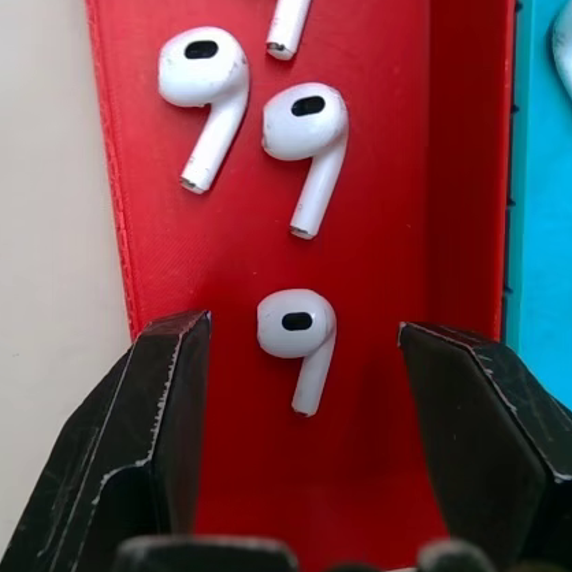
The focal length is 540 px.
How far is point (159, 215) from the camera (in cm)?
11.4
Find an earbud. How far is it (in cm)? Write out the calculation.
Location: (203, 63)
Edge pixels: (203, 28), (203, 192)
Size in the image = 192 - 28 = 164 px
Physical size ≈ 3.1 cm
Depth = focal length × physical size / size in the image = 540 × 3.1 / 164 = 10.2 cm
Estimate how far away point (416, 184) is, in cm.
12.1
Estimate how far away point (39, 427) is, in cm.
12.1
